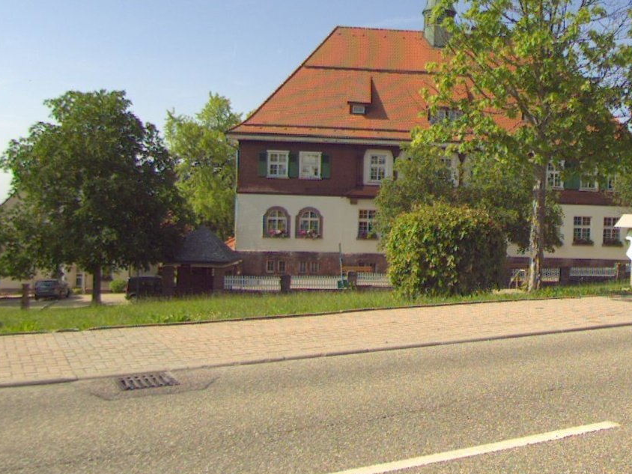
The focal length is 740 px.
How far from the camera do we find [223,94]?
67539 mm

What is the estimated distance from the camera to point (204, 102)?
68.6m

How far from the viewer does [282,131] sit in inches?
1886

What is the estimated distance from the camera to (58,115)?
1622 inches

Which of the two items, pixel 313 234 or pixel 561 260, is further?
pixel 313 234

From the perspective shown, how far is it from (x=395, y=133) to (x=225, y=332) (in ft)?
131

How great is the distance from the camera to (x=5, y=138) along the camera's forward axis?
4077 centimetres

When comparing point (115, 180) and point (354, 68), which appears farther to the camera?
point (354, 68)

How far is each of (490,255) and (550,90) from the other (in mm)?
5124

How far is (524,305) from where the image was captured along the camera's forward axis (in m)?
11.0

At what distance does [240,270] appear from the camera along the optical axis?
41.2 m

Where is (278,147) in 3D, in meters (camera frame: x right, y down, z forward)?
(-2.34, -5.60, 48.68)

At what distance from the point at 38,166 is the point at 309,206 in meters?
17.1

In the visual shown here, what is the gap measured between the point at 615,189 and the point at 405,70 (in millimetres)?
17089

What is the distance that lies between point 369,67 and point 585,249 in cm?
1944

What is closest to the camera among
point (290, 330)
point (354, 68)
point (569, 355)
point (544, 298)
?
point (569, 355)

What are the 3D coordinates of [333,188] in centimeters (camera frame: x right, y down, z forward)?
(123, -309, 4867)

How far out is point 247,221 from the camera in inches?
1928

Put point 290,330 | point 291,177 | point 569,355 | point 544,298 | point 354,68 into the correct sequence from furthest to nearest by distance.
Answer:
point 354,68 → point 291,177 → point 544,298 → point 290,330 → point 569,355

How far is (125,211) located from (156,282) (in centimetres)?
974

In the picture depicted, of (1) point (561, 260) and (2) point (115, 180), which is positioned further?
(1) point (561, 260)

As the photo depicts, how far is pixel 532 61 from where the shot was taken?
1278 centimetres

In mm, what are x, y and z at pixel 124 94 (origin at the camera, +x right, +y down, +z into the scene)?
(-10334, -7513, 42087)
